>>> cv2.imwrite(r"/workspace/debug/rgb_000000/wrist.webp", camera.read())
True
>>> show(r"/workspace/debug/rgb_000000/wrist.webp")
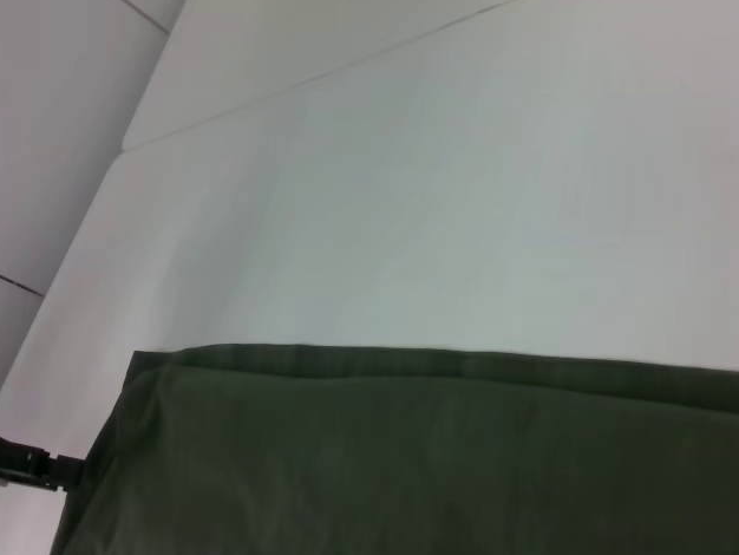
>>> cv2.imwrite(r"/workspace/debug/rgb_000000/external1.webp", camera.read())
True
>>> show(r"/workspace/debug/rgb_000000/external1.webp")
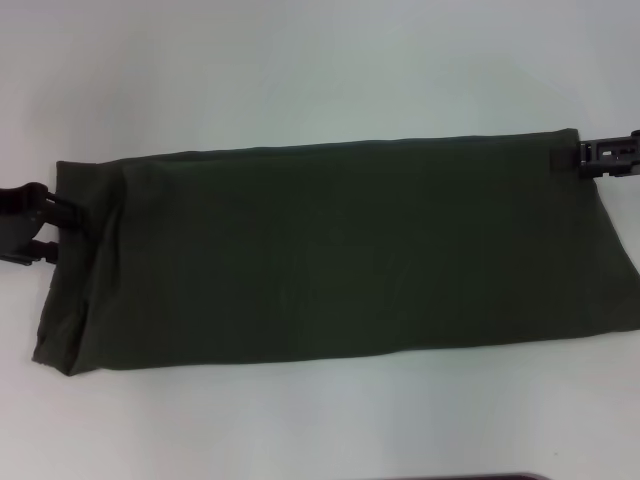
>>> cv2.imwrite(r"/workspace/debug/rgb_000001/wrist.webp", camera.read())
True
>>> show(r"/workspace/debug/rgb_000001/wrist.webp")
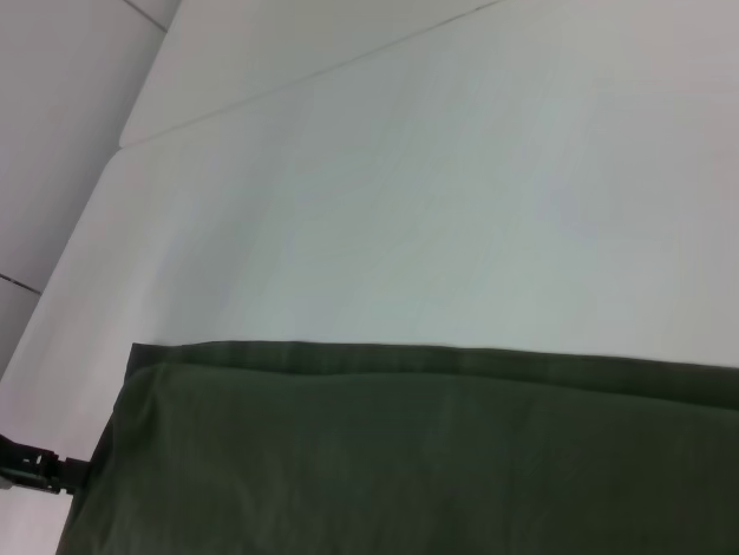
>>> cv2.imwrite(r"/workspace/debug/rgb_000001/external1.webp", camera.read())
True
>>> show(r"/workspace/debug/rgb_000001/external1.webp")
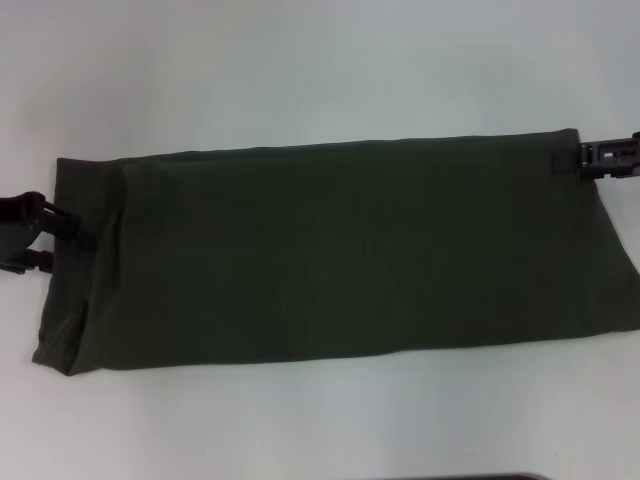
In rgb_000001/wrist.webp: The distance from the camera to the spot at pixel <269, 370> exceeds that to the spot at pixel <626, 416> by 17 centimetres.
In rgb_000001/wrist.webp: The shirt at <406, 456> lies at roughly 33 centimetres from the camera.
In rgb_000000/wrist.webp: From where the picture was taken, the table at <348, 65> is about 61 centimetres away.
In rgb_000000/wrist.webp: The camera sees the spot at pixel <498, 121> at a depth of 43 centimetres.
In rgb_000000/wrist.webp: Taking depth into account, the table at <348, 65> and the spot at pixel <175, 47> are 47 centimetres apart.
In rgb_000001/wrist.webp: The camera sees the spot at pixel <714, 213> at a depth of 30 centimetres.
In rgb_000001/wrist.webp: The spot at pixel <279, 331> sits 49 centimetres from the camera.
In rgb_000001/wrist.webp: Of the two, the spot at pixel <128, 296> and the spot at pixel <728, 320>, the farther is the spot at pixel <128, 296>.
